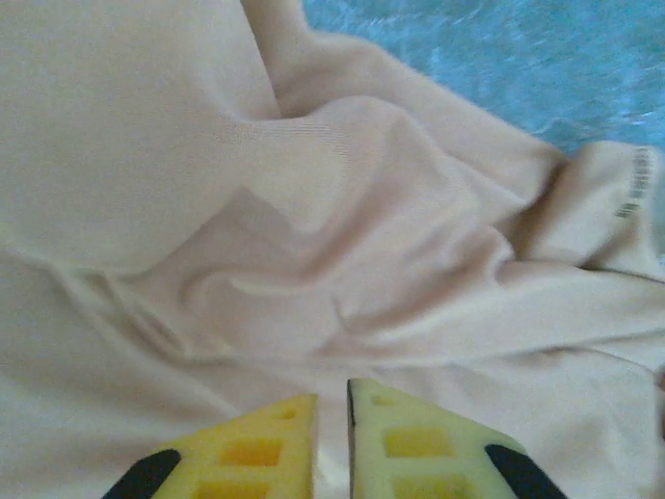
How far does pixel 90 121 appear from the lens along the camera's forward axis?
9.1 cm

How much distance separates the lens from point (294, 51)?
11.2 centimetres

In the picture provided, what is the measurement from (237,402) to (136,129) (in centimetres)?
7.9

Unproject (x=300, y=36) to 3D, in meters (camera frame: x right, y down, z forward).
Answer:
(-0.007, -0.059, 0.112)

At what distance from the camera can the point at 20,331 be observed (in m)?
0.10

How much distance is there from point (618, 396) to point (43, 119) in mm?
231

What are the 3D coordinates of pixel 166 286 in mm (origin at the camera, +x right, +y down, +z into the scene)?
(-43, 10, 109)

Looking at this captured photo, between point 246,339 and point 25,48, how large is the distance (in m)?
0.09

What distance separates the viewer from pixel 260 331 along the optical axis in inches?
4.55

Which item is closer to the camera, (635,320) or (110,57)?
(110,57)

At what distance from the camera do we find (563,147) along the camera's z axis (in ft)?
0.53

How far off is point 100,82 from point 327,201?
2.38 inches

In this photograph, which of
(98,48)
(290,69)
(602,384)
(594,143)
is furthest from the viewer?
(602,384)

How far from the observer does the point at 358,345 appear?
0.417 ft

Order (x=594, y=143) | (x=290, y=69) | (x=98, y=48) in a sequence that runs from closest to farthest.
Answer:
(x=98, y=48) < (x=290, y=69) < (x=594, y=143)

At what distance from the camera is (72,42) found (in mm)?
88

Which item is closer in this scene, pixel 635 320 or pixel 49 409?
pixel 49 409

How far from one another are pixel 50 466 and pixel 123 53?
0.358 ft

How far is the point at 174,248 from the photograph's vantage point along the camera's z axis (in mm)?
107

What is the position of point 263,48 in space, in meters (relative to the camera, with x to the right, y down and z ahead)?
(-0.017, -0.054, 0.108)

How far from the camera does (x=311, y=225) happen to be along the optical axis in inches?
4.48

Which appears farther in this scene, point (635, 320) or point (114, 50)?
point (635, 320)
